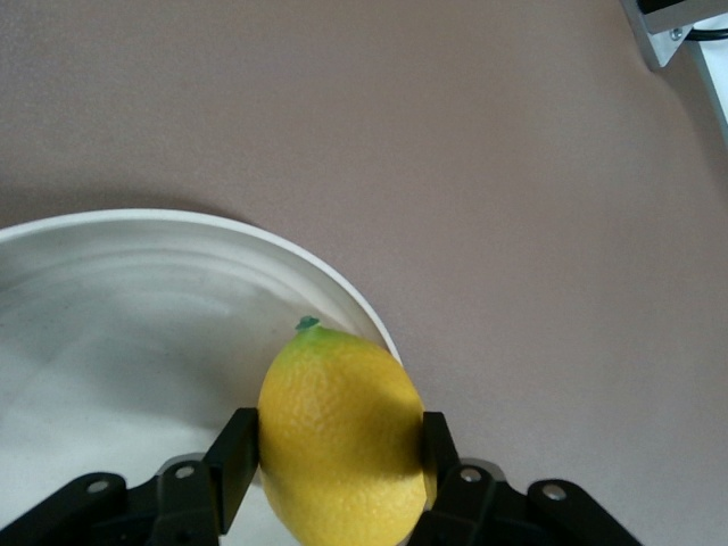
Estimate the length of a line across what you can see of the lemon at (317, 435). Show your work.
Physical span ~ 5.4 cm
Edges: (258, 437), (421, 432)
Span in pixels = sqrt((421 - 258)**2 + (437 - 432)**2) = 163 px
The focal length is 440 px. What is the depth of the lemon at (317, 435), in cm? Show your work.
Depth = focal length * physical span / span in pixels = 440 * 5.4 / 163 = 14.6 cm
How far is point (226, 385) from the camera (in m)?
0.163
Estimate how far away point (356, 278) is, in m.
0.188
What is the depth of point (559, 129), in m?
0.229
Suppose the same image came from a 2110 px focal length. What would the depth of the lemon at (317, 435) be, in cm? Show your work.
Depth = focal length * physical span / span in pixels = 2110 * 5.4 / 163 = 69.9 cm
